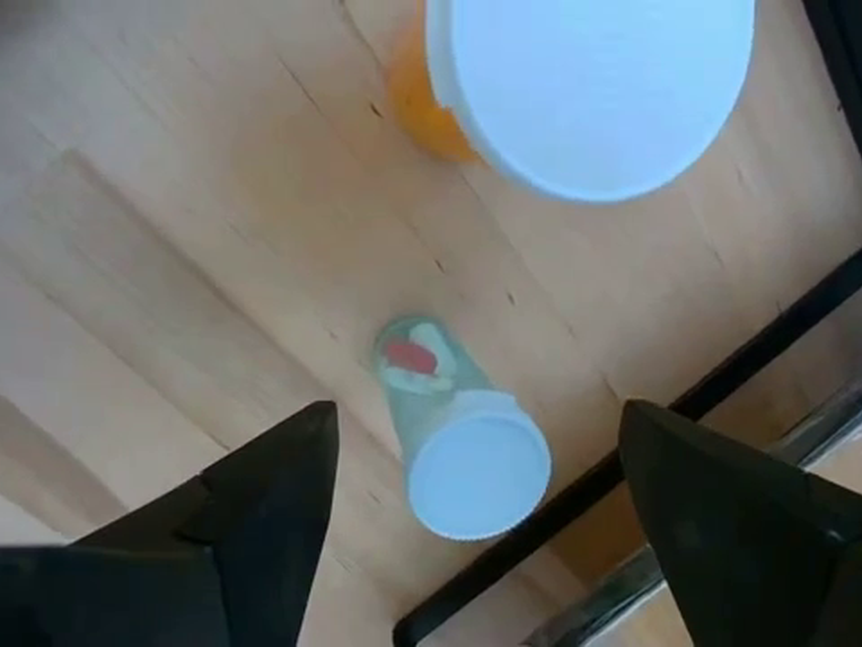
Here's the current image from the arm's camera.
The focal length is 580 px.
(1) If the end effector should aim straight at the larger orange bottle near [588, 83], what in-plane move is needed, in meters? Just the number. Positive means right and down.
Solution: [0.012, -0.060]
(2) How would the gripper need to translate, in its own coordinates, for its tips to touch the small greenish bottle near [462, 471], in meters? Just the number. Positive means right and down and forward.
Solution: [-0.003, 0.003, -0.010]
